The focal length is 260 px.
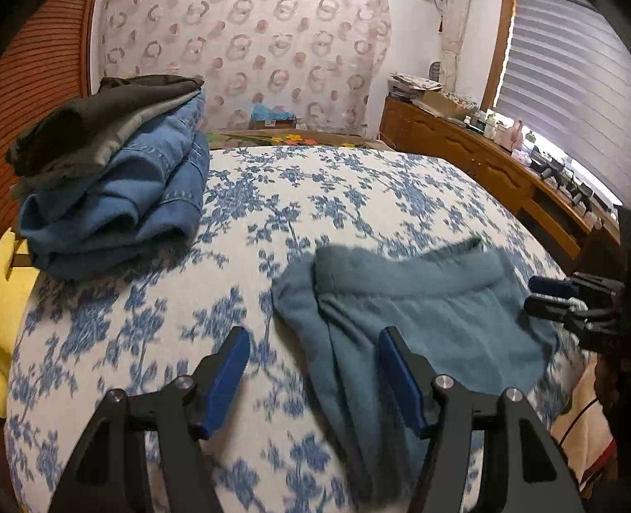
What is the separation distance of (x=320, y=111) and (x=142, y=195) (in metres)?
2.08

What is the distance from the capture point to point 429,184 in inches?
14.30

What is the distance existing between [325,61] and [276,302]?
6.951 ft

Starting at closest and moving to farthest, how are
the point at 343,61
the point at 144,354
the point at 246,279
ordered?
1. the point at 144,354
2. the point at 246,279
3. the point at 343,61

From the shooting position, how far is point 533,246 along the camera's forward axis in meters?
0.30

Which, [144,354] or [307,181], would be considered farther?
[307,181]

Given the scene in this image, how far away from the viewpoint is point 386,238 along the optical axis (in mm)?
242

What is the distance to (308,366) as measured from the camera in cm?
12.9

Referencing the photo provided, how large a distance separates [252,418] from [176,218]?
0.489ft

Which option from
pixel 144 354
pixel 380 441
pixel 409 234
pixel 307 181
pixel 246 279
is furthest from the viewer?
pixel 307 181

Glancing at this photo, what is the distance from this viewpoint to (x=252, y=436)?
0.10 metres

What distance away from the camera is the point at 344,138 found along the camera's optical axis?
1370mm

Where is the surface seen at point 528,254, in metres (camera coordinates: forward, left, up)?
(0.277, -0.313, 0.007)

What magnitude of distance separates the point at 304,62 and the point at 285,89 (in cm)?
27.0

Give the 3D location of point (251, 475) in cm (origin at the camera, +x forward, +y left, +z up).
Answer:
(8.9, 3.2, -10.9)

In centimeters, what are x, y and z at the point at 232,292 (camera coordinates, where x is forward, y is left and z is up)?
(17.2, 5.8, -2.5)

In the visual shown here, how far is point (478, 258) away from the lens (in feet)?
0.64

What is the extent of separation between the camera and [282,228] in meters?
0.23

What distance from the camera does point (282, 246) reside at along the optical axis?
0.700 ft

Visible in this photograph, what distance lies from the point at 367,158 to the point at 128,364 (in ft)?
1.35

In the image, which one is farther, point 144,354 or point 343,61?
point 343,61

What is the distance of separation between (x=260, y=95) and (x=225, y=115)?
31.8cm

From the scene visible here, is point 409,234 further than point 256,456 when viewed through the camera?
Yes
